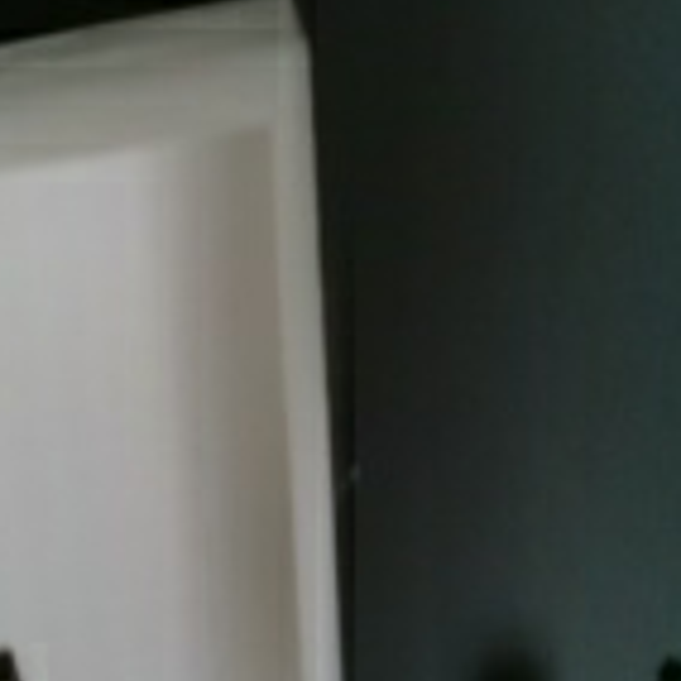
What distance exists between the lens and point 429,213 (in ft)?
0.65

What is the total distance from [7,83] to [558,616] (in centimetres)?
16.7

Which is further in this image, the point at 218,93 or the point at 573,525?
the point at 573,525

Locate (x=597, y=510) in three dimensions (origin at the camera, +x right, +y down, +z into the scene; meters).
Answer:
(0.070, 0.026, 0.215)

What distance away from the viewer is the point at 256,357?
0.655 feet

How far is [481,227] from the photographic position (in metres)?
0.20

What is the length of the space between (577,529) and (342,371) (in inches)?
2.77

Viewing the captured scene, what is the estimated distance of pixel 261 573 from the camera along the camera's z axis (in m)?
0.21

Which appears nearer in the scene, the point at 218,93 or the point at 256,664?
the point at 218,93

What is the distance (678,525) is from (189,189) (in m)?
0.14

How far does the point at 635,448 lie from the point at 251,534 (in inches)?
4.15

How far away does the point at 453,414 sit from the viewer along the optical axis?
207mm

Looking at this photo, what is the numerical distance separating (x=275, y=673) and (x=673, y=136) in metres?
0.13

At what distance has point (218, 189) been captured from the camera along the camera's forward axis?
0.629 feet

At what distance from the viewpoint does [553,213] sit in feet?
0.66

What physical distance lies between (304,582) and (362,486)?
0.02 m

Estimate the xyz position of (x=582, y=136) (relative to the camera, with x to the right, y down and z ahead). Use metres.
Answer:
(0.062, -0.029, 0.199)

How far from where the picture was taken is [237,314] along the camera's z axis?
19.7 centimetres

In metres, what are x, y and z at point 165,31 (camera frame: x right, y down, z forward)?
(-0.043, -0.043, 0.182)

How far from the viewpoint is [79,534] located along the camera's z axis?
20.5 centimetres
